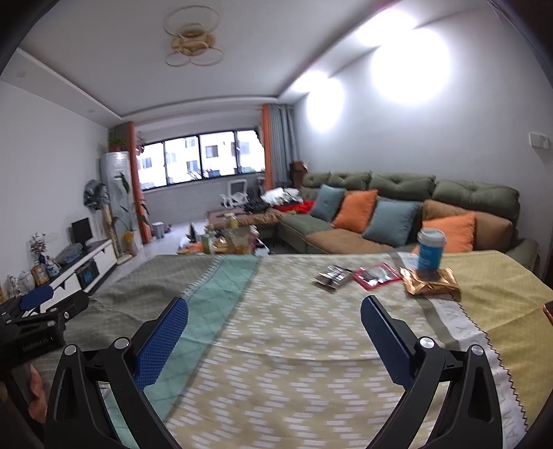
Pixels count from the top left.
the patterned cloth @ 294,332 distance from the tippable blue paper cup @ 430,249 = 0.27 meters
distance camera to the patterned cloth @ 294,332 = 0.23 meters
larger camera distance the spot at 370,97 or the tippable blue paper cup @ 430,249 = The spot at 370,97
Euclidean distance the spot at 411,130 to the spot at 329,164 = 1.45 meters
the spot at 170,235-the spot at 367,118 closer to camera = The spot at 367,118
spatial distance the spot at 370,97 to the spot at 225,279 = 2.32 meters
